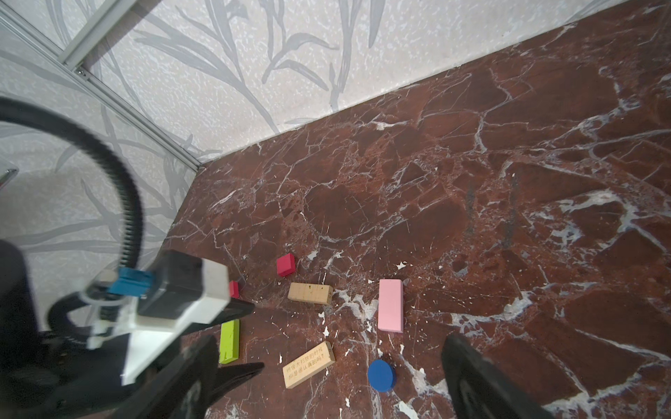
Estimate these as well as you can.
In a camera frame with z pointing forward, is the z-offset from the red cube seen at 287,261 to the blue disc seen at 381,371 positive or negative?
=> negative
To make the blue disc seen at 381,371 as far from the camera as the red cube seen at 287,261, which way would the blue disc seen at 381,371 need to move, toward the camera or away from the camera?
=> away from the camera
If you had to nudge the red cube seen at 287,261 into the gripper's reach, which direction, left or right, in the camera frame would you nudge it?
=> right
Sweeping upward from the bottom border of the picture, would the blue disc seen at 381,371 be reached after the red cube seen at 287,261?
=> no
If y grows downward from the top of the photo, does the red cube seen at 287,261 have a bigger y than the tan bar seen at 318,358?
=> no
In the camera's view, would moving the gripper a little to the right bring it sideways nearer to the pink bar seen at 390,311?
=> yes
